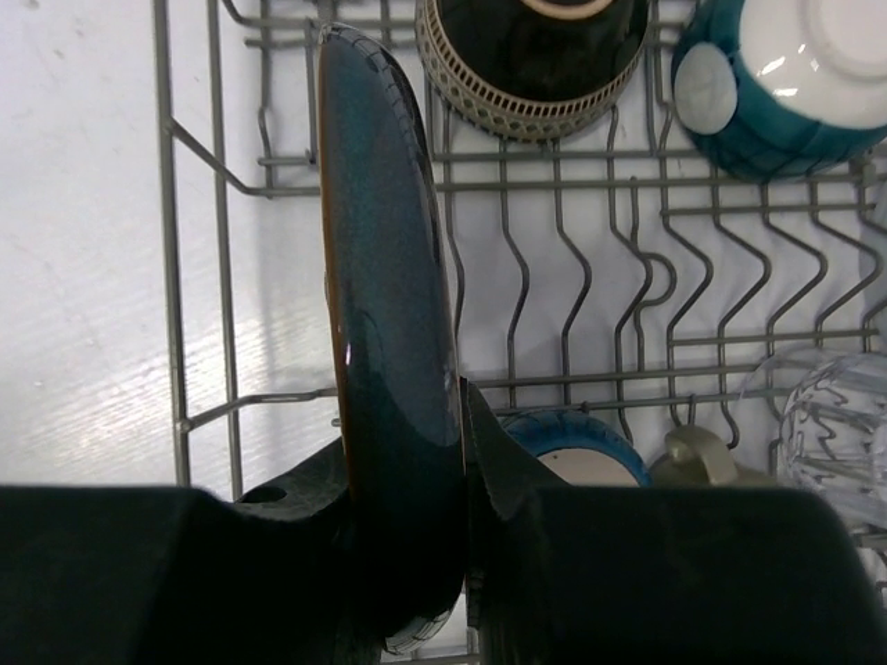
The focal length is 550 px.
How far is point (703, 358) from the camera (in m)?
0.29
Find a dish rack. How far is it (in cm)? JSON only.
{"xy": [627, 277], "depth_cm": 29.1}
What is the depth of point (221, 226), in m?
0.26
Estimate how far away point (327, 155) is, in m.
0.09
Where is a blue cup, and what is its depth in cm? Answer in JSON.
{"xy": [780, 79], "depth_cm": 23.2}
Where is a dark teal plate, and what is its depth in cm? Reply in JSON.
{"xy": [385, 277], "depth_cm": 8.2}
